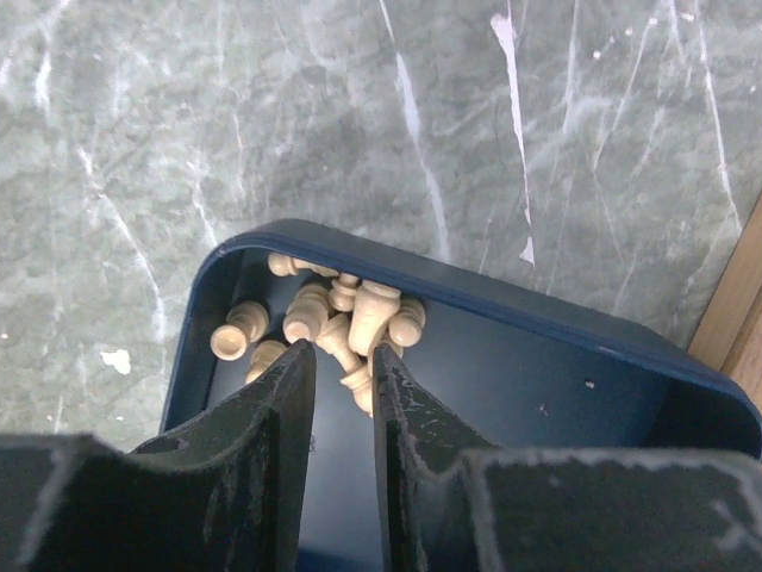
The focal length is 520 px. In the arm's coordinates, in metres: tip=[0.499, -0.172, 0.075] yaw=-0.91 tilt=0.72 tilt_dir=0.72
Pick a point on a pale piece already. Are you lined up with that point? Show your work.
Pale piece already: pixel (248, 318)
Where the gripper would land if lowered straight down: (352, 320)
Error right in the picture ≈ -0.041 m
Error up in the picture ≈ -0.002 m
Picture right, in the arm's axes = (cos(yaw), sin(yaw)) = (cos(-0.91), sin(-0.91)) = (0.614, -0.790)
Picture up, in the arm's axes = (-sin(yaw), cos(yaw)) = (0.790, 0.614)
Move = error right * picture right + error up * picture up = -0.041 * (0.614, -0.790) + (-0.002) * (0.790, 0.614) = (-0.027, 0.031) m
Target = tip + move = (0.499, -0.172) + (-0.027, 0.031) = (0.472, -0.141) m
Distance to move = sqrt((-0.027)^2 + 0.031^2) = 0.041 m
Lined up (within 0.02 m)? 0.041 >= 0.02, so no
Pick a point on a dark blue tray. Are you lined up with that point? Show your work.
Dark blue tray: pixel (553, 374)
Where the gripper would land if lowered straight down: (352, 320)
Error right in the picture ≈ 0.080 m
Error up in the picture ≈ -0.027 m
Picture right, in the arm's axes = (cos(yaw), sin(yaw)) = (cos(-0.91), sin(-0.91)) = (0.614, -0.790)
Picture up, in the arm's axes = (-sin(yaw), cos(yaw)) = (0.790, 0.614)
Move = error right * picture right + error up * picture up = 0.080 * (0.614, -0.790) + (-0.027) * (0.790, 0.614) = (0.028, -0.080) m
Target = tip + move = (0.499, -0.172) + (0.028, -0.080) = (0.527, -0.252) m
Distance to move = sqrt(0.028^2 + (-0.080)^2) = 0.085 m
Lined up (within 0.02 m)? 0.085 >= 0.02, so no
